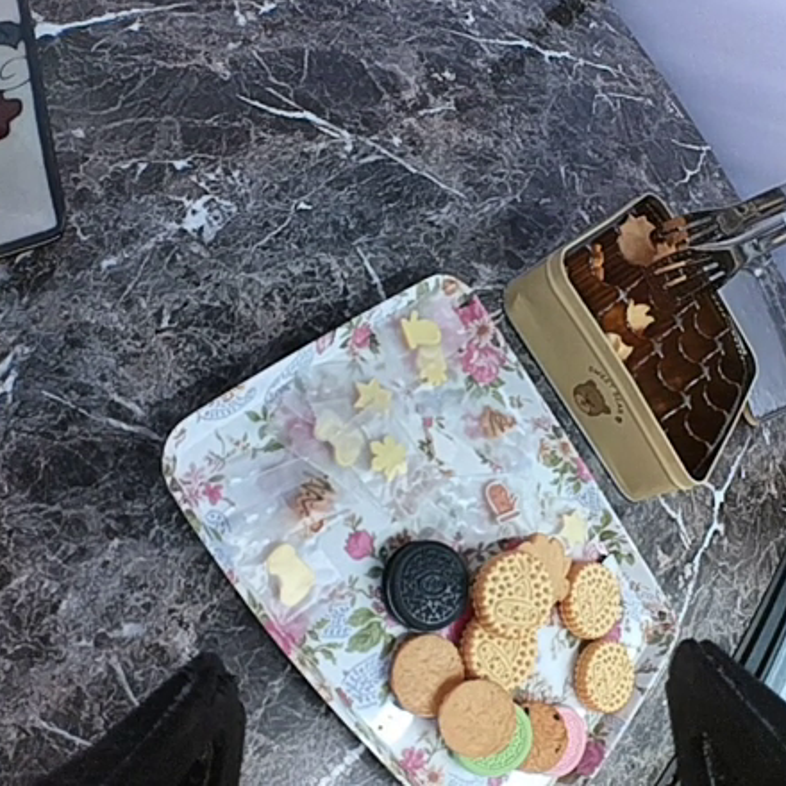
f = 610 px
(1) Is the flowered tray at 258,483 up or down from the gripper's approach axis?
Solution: down
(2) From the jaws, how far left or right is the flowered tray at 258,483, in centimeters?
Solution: left: 8.6
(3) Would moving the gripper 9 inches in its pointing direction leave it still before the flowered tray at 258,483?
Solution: No.
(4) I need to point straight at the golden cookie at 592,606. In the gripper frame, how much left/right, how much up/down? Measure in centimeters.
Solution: right: 8.6; down: 18.8
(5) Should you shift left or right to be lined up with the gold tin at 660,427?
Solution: right
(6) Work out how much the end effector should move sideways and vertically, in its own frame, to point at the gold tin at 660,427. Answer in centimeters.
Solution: right: 13.1; down: 10.0
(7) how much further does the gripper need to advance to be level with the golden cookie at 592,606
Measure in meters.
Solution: 0.191
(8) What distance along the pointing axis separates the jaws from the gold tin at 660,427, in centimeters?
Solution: 25.6
